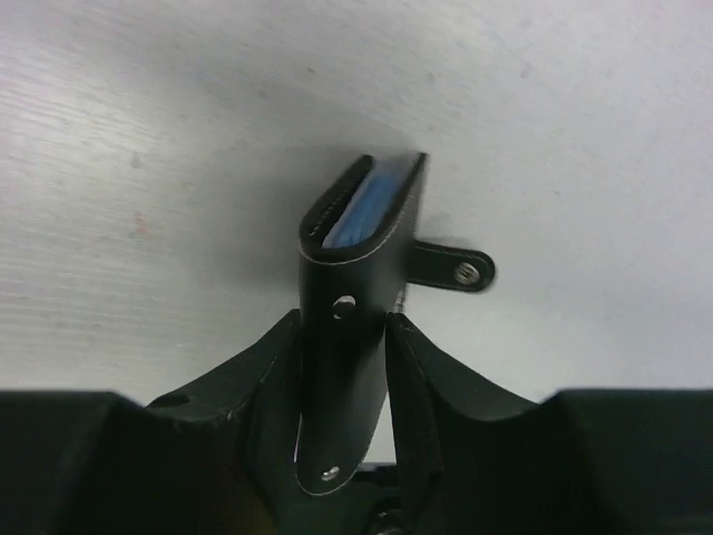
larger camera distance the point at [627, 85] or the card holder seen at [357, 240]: point at [627, 85]
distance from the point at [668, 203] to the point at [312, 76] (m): 0.19
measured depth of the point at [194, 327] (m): 0.18
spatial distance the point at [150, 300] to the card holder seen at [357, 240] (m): 0.10
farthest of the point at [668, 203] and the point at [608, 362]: point at [608, 362]
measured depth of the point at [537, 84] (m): 0.17
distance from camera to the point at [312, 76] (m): 0.14
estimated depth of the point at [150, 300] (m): 0.17
